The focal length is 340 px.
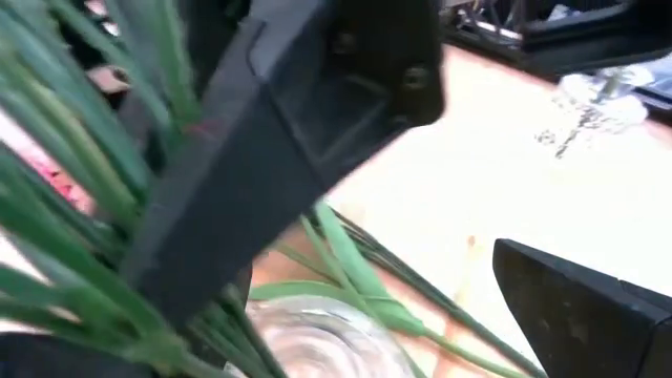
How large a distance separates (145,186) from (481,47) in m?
0.56

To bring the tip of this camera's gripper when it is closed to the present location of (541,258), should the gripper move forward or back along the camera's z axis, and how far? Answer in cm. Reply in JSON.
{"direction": "back", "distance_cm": 2.3}

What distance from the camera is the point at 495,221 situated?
0.888 feet

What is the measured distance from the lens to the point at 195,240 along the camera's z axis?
0.06 m

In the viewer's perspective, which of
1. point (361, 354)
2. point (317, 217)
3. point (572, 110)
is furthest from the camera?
point (572, 110)

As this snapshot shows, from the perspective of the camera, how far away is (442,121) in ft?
1.20

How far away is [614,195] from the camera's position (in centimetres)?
32.6

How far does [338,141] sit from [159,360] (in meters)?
0.05

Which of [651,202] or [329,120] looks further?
[651,202]

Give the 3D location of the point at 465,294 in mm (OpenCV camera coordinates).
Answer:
(82, 65, 218)

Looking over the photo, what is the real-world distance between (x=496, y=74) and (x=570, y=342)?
0.49 metres

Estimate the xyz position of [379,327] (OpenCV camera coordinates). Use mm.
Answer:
(23, 74, 187)

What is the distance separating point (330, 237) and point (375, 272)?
3.6cm

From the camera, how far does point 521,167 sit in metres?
0.33

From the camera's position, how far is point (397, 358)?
0.18 metres

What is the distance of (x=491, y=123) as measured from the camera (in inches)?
15.09

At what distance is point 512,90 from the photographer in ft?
1.49

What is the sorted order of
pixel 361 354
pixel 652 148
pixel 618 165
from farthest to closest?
1. pixel 652 148
2. pixel 618 165
3. pixel 361 354

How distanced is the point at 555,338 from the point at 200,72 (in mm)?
99

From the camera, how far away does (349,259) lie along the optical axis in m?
0.21

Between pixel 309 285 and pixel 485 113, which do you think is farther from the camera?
pixel 485 113

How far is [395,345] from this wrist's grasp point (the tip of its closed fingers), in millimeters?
99

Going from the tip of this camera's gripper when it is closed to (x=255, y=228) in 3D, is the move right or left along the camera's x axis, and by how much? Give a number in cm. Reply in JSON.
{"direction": "left", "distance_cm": 2.6}

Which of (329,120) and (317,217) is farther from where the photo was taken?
(317,217)

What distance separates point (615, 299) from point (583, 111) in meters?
0.30

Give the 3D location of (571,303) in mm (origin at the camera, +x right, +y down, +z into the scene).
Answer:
(52, 25, 74)

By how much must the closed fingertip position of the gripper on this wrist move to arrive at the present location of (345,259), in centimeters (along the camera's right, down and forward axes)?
(-0.6, 2.3, 10.1)
